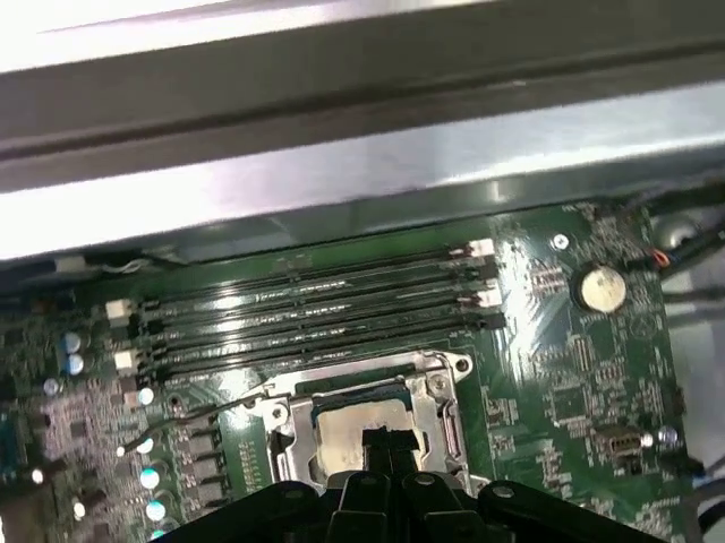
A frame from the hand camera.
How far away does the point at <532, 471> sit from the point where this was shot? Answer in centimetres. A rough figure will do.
Approx. 20 cm.
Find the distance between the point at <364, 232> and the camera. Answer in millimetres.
Approx. 190 mm.
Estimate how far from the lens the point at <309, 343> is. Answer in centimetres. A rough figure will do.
Approx. 20 cm.
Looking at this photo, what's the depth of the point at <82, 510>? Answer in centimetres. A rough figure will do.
Approx. 18 cm.
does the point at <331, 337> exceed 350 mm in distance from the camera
No.
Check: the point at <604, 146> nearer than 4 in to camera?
Yes.
